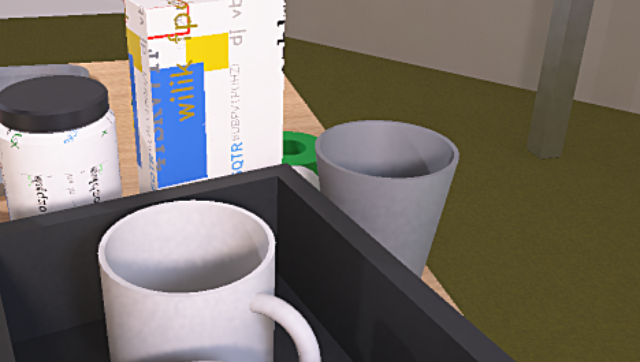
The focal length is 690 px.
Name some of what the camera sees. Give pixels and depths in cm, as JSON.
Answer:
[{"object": "cup", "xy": [389, 200], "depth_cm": 40.7}, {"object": "box", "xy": [205, 81], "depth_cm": 40.2}, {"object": "mug", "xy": [204, 318], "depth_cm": 31.5}, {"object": "jar", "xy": [56, 145], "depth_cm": 40.9}]

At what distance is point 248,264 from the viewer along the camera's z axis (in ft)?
1.27

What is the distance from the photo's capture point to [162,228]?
0.38 meters

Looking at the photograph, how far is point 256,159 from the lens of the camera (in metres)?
0.45

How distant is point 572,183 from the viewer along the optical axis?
260.5 cm

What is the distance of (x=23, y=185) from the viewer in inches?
16.58

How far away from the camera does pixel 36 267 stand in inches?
14.81

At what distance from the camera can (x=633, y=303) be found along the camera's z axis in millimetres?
1978

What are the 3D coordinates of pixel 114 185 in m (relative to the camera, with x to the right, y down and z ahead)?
(-0.138, 0.003, 0.454)

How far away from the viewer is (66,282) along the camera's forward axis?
0.39 m
